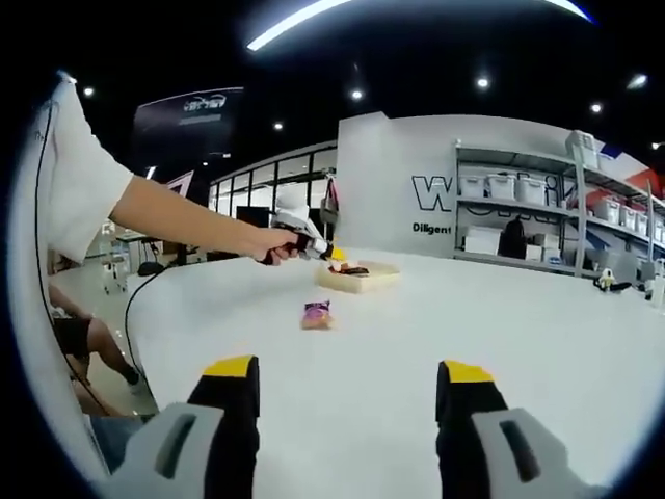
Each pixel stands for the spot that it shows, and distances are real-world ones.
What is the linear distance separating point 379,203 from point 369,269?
7.535 ft

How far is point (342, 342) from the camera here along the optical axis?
246 mm

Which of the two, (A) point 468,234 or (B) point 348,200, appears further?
(B) point 348,200

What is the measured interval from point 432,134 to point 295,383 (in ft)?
9.919

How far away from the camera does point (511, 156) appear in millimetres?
1553

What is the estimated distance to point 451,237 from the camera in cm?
244.1

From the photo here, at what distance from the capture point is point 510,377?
0.489 ft

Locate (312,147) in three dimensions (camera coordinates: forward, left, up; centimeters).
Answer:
(377.2, 61.8, 222.2)

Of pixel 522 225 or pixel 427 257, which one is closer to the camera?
pixel 427 257

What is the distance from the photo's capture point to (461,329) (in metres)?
0.274

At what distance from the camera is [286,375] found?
6.95 inches

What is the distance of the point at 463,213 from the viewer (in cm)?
230.4

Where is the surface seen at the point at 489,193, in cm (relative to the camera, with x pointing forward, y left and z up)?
(166.7, -137.7, 64.9)

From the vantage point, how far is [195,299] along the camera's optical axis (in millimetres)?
337

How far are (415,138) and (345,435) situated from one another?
3.050 m

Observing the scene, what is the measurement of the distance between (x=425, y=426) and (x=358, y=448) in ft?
0.167

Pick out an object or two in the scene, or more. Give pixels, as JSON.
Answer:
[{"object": "pale shallow container", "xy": [358, 276]}, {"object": "big white tabletop", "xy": [540, 322]}]

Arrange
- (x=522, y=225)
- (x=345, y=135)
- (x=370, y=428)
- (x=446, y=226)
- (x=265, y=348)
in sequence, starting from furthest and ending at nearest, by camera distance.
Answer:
(x=345, y=135)
(x=446, y=226)
(x=522, y=225)
(x=265, y=348)
(x=370, y=428)
